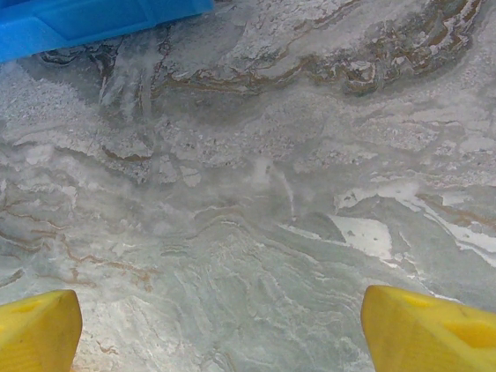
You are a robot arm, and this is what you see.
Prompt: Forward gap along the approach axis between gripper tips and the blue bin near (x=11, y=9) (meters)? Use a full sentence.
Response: Along the gripper's pointing direction, the blue bin near (x=11, y=9) lies ahead of the fingertips by 0.183 m.

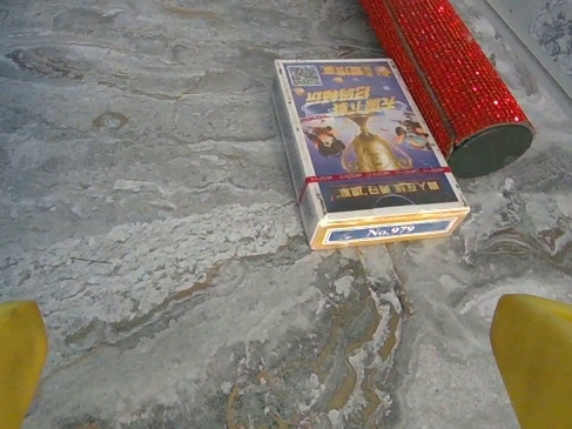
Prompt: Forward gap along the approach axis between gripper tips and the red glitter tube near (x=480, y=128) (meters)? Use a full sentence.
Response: Along the gripper's pointing direction, the red glitter tube near (x=480, y=128) lies ahead of the fingertips by 0.094 m.

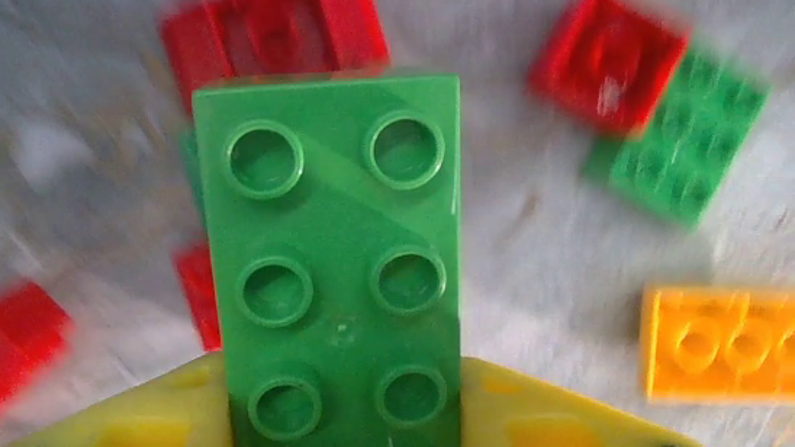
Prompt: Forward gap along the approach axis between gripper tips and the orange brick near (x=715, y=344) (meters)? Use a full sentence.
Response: Along the gripper's pointing direction, the orange brick near (x=715, y=344) lies ahead of the fingertips by 0.061 m.

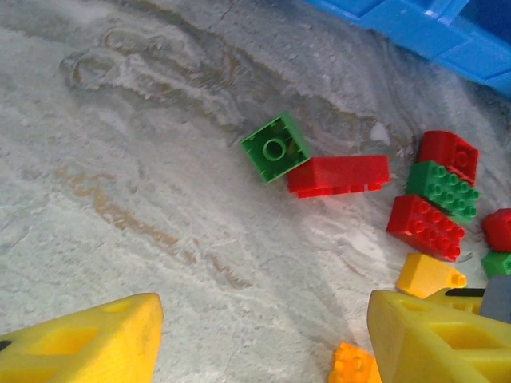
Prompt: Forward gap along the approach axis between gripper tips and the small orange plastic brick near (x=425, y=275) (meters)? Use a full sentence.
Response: Along the gripper's pointing direction, the small orange plastic brick near (x=425, y=275) lies ahead of the fingertips by 0.122 m.

